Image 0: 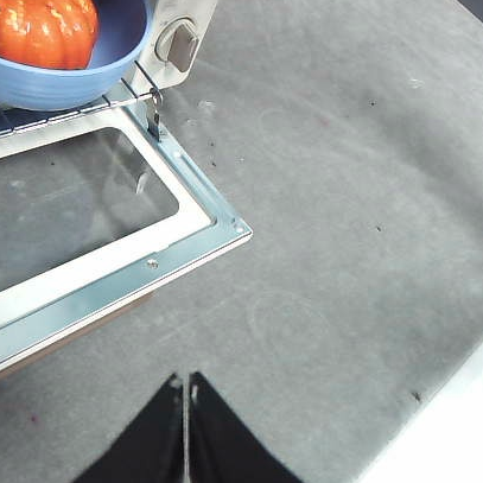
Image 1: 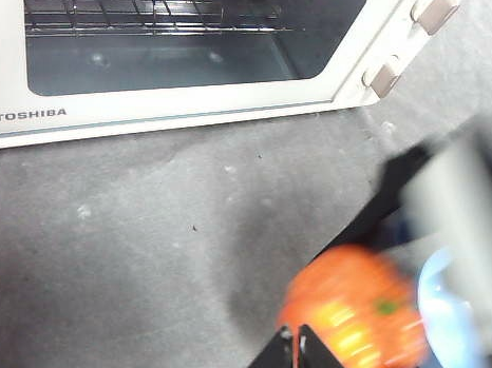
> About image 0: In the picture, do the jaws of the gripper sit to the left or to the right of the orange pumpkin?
right
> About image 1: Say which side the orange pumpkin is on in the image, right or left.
right
